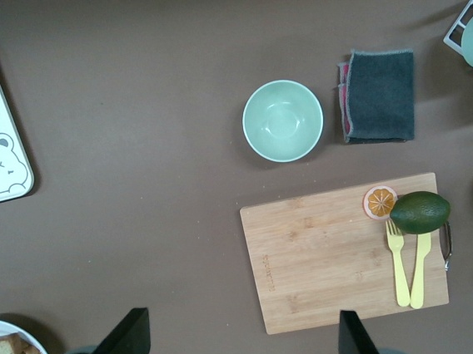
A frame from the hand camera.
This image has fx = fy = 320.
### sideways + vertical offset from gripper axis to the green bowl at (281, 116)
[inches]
right: 1.4; up: 6.0

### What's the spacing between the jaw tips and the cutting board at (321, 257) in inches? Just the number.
16.0

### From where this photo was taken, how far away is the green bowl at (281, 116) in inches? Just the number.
20.4

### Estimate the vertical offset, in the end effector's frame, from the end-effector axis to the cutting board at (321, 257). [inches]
down: 3.3

